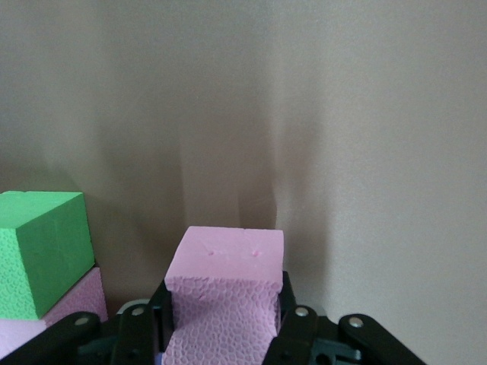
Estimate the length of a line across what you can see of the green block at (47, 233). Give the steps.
Physical span ~ 8.1 cm
Edges: (47, 192), (47, 311)
Span in pixels = 311 - 192 = 119 px
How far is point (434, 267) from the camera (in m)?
0.207
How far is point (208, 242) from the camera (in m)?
0.158
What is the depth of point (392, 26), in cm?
16.8
